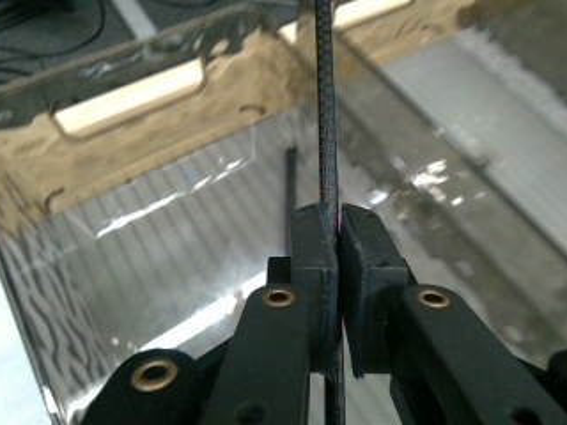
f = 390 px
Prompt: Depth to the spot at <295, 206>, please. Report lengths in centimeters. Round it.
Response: 24 cm.

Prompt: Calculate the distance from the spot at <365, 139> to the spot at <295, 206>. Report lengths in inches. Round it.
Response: 3 in.

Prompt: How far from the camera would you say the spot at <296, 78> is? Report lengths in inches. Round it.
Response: 8 in.

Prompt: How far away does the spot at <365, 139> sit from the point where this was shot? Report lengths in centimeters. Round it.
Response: 18 cm.

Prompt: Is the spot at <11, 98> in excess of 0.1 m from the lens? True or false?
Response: True.

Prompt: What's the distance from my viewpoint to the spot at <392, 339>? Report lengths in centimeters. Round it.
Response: 8 cm.

